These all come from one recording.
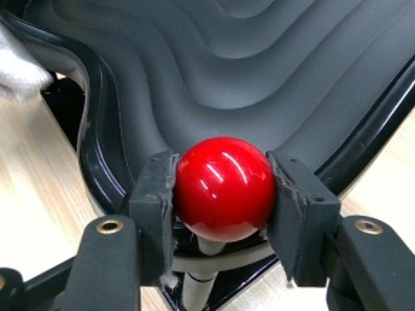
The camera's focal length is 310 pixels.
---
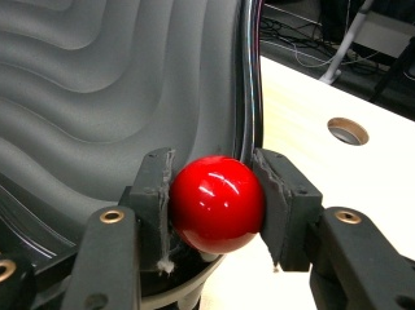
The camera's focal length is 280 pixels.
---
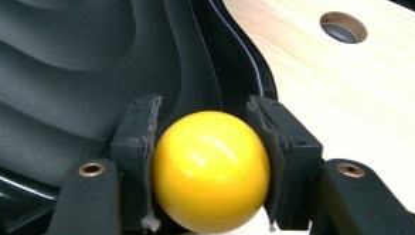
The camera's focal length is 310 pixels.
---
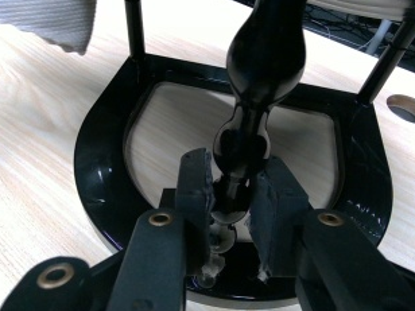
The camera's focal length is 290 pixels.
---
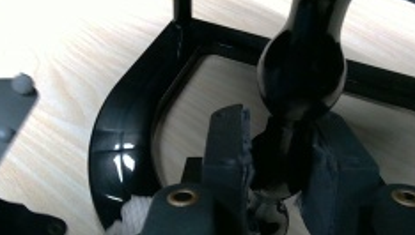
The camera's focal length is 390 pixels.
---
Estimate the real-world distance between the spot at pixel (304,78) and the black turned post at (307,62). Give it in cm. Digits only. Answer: 0.3
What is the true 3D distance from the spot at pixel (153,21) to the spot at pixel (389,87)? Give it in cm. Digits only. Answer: 21.9
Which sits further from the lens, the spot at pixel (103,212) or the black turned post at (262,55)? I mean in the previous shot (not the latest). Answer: spot at pixel (103,212)
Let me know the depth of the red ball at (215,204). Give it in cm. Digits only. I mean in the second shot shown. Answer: 8.5
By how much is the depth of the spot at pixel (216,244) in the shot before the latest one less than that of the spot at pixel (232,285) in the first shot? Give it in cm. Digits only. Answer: 8.4
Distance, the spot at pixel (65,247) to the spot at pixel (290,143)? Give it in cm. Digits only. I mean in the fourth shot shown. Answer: 20.6
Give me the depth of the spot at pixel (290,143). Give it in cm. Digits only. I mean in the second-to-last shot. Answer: 27.8
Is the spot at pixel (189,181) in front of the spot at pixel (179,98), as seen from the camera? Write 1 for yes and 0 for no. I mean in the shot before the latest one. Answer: 1
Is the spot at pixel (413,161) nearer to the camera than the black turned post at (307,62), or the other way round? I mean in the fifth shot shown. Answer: black turned post at (307,62)
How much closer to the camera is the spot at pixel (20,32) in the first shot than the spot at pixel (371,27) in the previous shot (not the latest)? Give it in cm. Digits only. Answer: 158.8
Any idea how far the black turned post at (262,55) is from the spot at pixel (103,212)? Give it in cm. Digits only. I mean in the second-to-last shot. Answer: 16.9
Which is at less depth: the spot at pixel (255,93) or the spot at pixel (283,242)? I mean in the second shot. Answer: spot at pixel (283,242)
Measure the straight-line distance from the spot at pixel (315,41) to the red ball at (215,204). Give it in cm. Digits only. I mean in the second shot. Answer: 213.7
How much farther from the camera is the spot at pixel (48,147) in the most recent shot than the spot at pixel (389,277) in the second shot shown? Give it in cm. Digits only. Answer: 21.0
